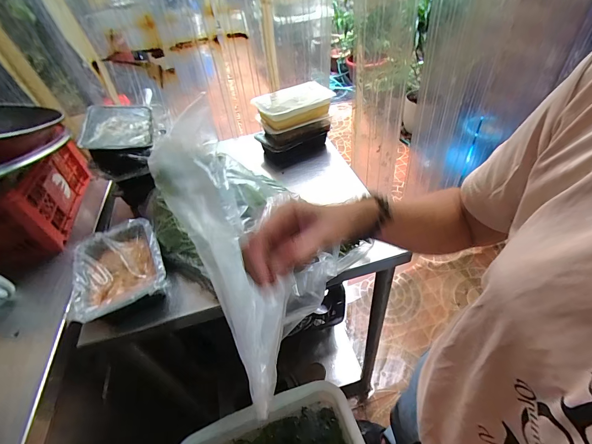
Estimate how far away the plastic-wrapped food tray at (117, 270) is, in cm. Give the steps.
Edges: (67, 313), (165, 272)
True size ≈ 19.1 cm
Size in the image = sqrt((165 - 67)^2 + (313 - 272)^2) = 106 px
Focal length ≈ 300 px
Depth = focal length * true size / size in the image = 300 * 19.1 / 106 = 54.1 cm
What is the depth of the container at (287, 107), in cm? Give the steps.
Edges: (260, 117), (334, 93)
True size ≈ 20.8 cm
Size in the image = sqrt((334 - 260)^2 + (117 - 93)^2) = 78 px
Depth = focal length * true size / size in the image = 300 * 20.8 / 78 = 80.0 cm
